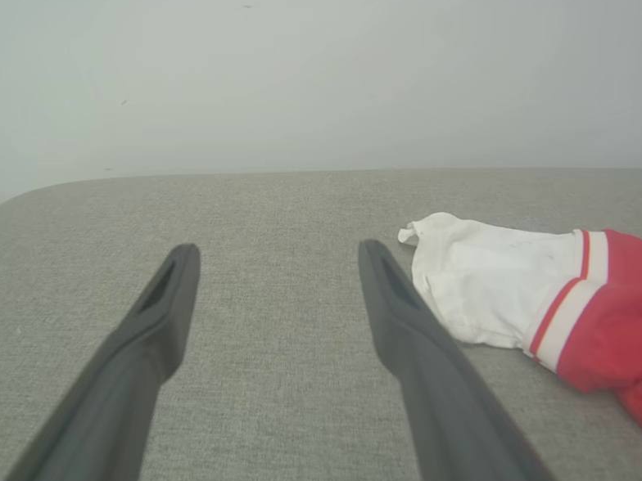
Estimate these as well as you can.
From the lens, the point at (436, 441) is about 6 cm away.
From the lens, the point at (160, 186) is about 43 cm away.
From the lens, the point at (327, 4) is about 51 cm away.
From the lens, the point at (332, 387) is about 21 cm away.
